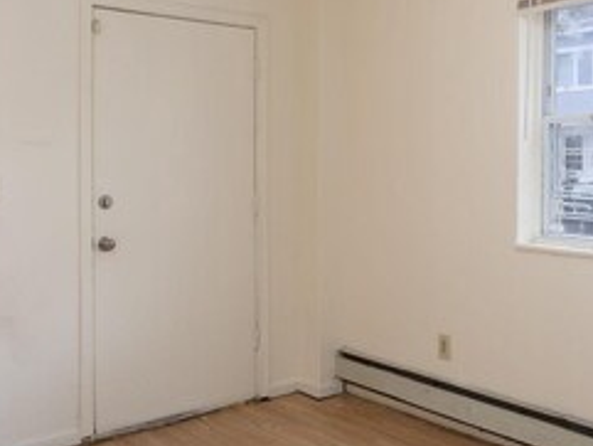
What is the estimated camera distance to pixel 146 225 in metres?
3.99

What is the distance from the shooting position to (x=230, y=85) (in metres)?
4.17

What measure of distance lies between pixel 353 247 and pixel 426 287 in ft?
1.92

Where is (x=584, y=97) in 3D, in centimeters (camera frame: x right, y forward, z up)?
(124, 323, 54)

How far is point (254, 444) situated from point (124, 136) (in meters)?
1.57

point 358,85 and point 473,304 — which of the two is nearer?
point 473,304

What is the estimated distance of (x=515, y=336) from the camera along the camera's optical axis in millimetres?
3428

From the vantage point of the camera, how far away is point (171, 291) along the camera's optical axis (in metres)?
4.08

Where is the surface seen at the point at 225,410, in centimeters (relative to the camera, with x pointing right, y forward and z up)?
(-35, 426, -98)

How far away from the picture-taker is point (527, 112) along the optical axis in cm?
339

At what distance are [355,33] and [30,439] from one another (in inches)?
101

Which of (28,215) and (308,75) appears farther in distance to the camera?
(308,75)

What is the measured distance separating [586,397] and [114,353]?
220 centimetres

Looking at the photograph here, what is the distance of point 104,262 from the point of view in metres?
3.88

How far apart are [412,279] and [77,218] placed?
5.30ft

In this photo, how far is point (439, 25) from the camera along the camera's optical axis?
3.74 m

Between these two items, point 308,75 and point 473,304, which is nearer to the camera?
point 473,304

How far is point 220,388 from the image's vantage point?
426cm

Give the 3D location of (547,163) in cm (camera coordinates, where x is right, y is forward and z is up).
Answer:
(113, 340, 26)

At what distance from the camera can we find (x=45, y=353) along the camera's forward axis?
375 centimetres

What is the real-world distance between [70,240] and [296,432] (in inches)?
54.9
